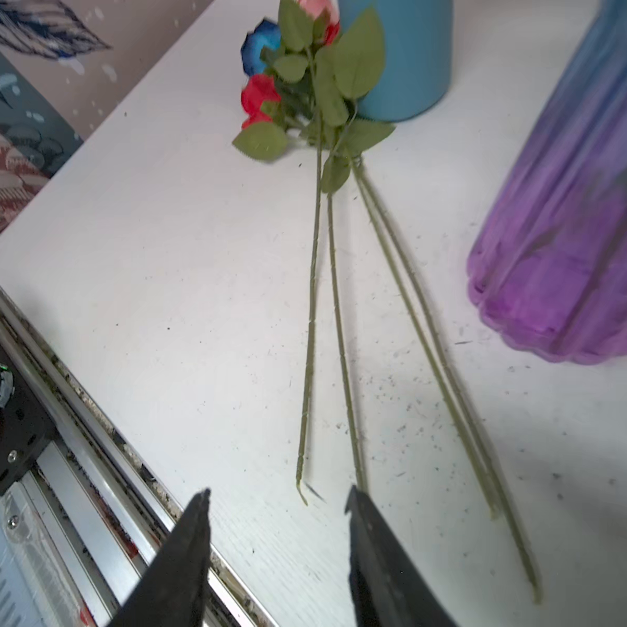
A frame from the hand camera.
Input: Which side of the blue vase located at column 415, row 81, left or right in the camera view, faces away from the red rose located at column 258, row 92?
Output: right
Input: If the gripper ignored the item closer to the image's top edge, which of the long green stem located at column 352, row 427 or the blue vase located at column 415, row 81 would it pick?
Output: the long green stem
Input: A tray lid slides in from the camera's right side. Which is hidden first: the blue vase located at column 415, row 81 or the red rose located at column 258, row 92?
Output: the blue vase
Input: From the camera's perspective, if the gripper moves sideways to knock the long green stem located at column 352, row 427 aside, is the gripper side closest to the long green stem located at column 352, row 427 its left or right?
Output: right
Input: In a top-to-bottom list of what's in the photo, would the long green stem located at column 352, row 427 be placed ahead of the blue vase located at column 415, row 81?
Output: no
